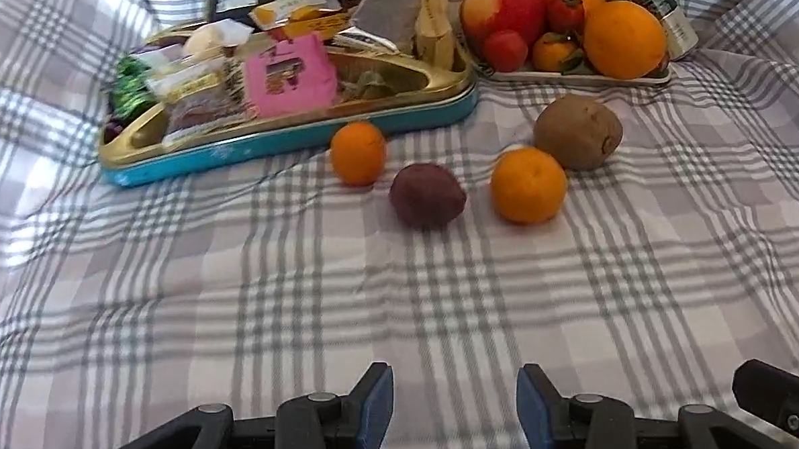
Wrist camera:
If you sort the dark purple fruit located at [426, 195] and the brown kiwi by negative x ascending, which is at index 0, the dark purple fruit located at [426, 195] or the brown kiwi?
The brown kiwi.

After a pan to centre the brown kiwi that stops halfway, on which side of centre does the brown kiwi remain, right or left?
Right.

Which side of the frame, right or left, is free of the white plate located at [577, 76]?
Left.

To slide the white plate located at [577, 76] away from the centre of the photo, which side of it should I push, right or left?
Left.

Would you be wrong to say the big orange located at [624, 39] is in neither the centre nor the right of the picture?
Yes.

